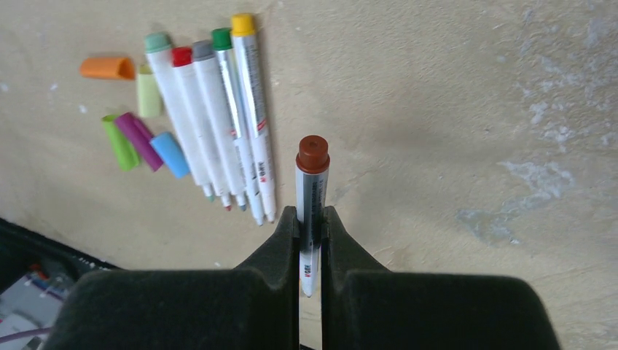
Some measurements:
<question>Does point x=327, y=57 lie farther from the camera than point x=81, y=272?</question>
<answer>no</answer>
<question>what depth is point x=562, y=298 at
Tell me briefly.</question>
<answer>Close to 18.4 centimeters.</answer>
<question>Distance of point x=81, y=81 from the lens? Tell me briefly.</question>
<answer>Maybe 20.0 centimeters.</answer>
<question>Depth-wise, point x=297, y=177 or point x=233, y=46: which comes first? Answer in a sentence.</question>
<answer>That's point x=297, y=177.</answer>
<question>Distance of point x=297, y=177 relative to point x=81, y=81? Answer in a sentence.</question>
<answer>They're about 18.5 centimeters apart.</answer>
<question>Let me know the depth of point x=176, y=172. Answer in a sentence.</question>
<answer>It's 20.8 centimeters away.</answer>
